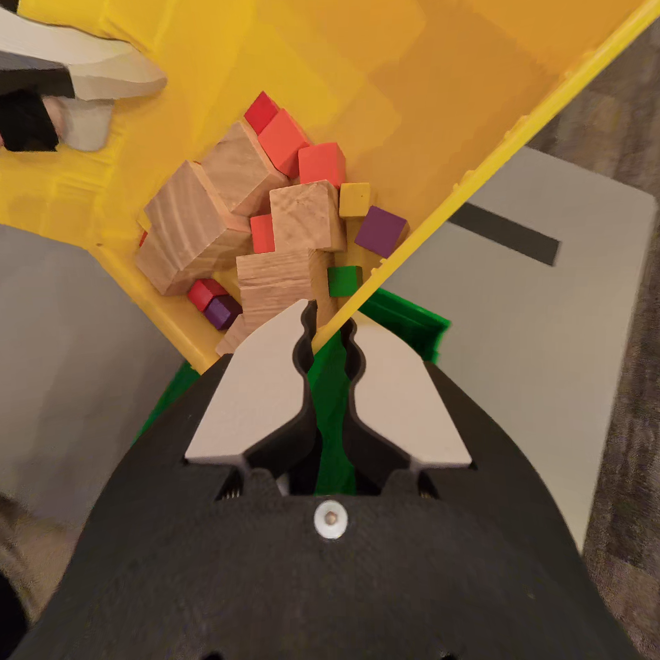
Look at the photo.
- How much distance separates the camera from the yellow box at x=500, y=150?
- 9.1 cm
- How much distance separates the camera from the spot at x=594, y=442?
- 34.0 cm
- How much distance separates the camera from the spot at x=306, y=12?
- 16.9 cm
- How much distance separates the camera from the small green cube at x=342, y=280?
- 17.9 cm
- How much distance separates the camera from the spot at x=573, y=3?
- 12.1 cm
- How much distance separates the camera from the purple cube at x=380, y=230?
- 16.8 cm
